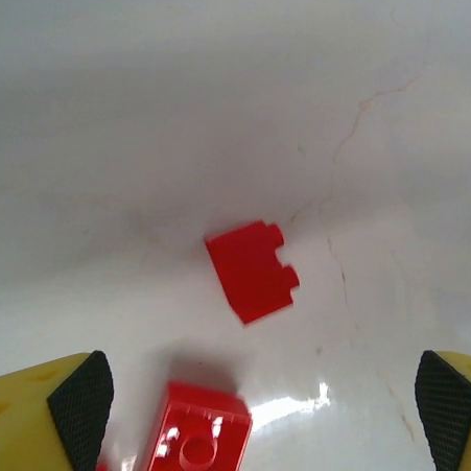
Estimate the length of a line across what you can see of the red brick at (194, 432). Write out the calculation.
Real size ≈ 3.2 cm
Edges: (160, 424), (245, 446)
Apparent size = √((245 − 160)² + (446 − 424)²) = 88 px
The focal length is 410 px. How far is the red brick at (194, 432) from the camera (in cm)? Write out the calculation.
Depth = focal length × real size ÷ apparent size = 410 × 3.2 ÷ 88 = 14.9 cm
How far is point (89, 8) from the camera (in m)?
0.160
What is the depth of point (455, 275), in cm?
19.4
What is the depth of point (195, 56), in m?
0.169
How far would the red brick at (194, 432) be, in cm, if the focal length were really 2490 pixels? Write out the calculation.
Depth = focal length × real size ÷ apparent size = 2490 × 3.2 ÷ 88 = 90.5 cm
